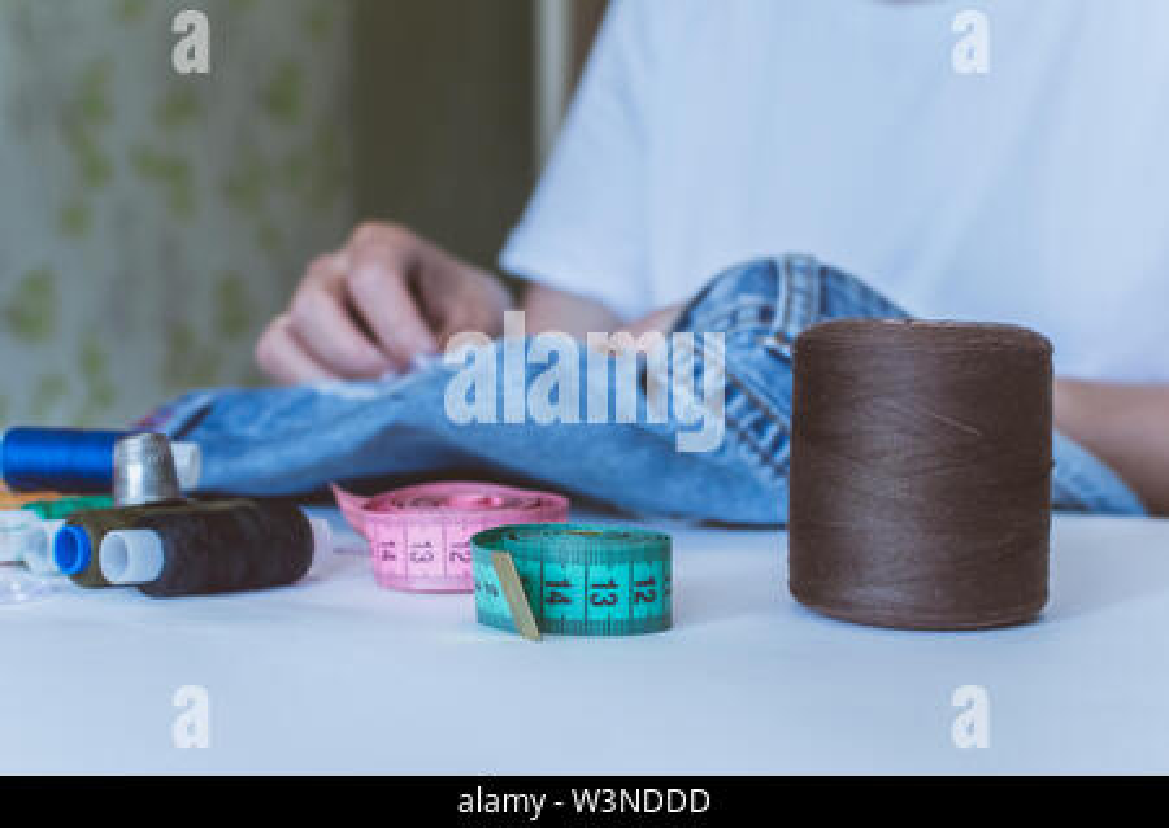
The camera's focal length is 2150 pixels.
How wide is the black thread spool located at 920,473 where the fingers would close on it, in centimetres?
6.1

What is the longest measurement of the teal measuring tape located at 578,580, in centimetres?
4.7

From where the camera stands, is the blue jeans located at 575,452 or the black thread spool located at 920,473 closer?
black thread spool

